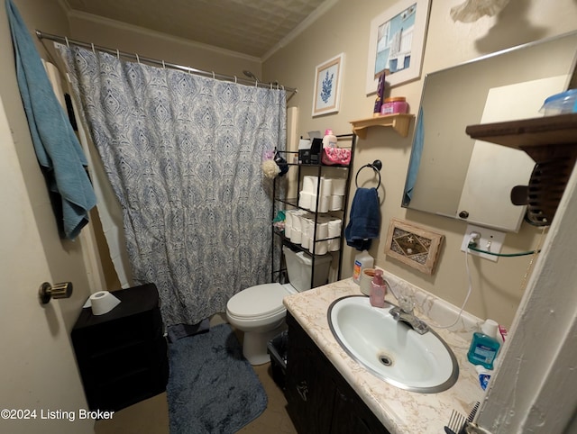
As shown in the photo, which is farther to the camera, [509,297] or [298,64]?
[298,64]

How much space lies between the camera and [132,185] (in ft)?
4.42

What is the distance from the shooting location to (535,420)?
0.28m

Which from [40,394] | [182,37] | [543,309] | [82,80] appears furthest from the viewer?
[182,37]

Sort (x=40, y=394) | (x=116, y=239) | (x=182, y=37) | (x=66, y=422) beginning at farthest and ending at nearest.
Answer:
(x=182, y=37), (x=116, y=239), (x=66, y=422), (x=40, y=394)

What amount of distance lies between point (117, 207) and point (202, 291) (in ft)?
2.81

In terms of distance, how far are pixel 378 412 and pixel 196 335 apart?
1628 millimetres

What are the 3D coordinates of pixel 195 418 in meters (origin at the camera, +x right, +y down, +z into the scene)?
(-0.52, 1.13, 1.21)

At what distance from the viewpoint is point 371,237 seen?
116cm

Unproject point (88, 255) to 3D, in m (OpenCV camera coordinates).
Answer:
(-1.20, 0.23, 1.30)

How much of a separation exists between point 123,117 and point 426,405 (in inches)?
74.8

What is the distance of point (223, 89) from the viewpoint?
1517mm

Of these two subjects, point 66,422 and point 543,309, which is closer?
point 543,309

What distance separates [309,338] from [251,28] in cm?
207

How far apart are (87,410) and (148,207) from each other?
1092 mm

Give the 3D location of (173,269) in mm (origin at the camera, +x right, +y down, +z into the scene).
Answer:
(-847, 389, 1590)

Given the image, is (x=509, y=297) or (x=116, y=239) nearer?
(x=509, y=297)

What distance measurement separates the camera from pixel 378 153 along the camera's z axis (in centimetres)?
114

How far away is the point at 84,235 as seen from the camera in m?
1.27

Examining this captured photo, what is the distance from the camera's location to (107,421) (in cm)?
120

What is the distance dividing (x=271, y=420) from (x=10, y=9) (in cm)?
214

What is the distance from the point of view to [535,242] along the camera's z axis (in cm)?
68

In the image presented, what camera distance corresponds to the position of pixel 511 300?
740 mm
